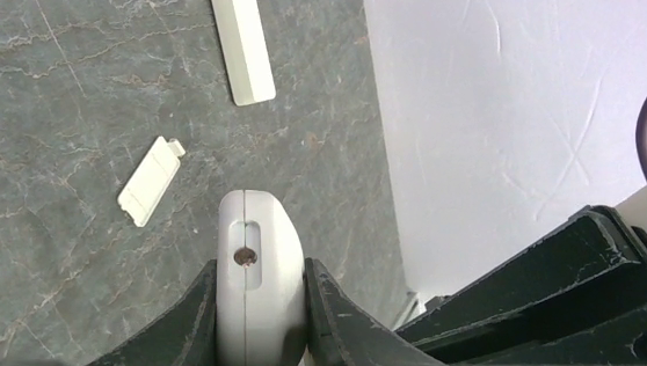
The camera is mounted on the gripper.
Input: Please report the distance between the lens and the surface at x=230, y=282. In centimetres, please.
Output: It's about 10.6 cm away.
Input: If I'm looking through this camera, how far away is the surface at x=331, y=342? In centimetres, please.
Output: Somewhere near 8.6 cm.
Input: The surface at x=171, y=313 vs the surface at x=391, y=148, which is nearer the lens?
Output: Going with the surface at x=171, y=313.
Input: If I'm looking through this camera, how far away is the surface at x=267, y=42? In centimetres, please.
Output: I'd estimate 44.2 cm.
